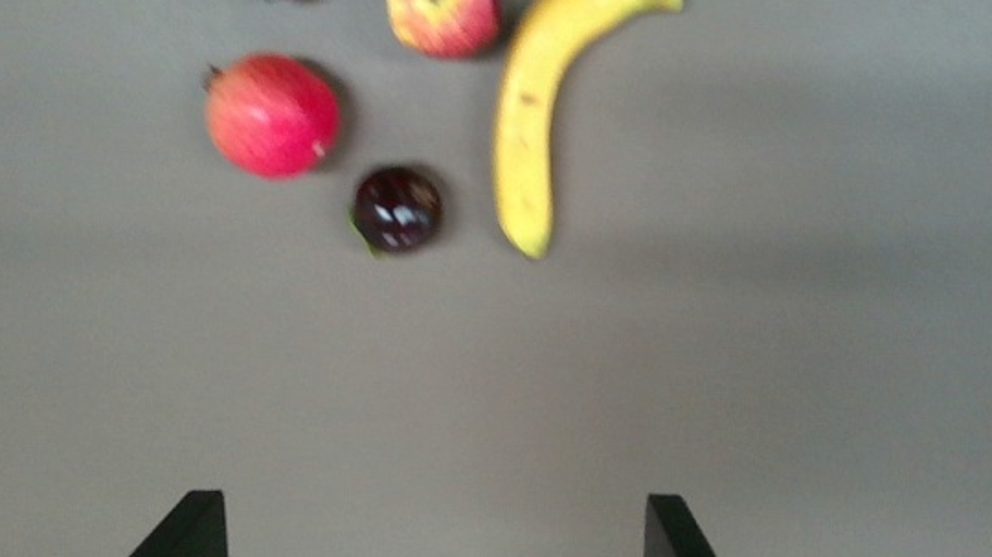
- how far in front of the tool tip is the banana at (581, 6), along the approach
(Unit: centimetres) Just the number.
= 27.4
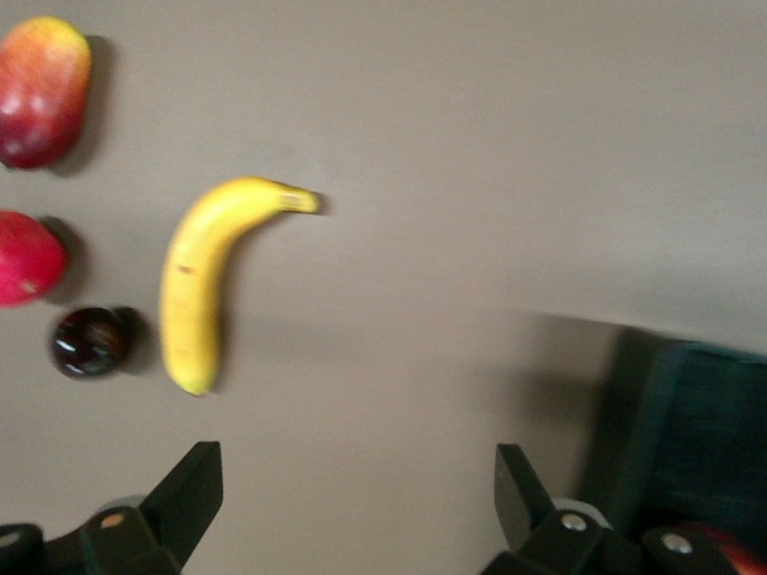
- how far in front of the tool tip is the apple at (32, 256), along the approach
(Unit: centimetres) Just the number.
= 20.4
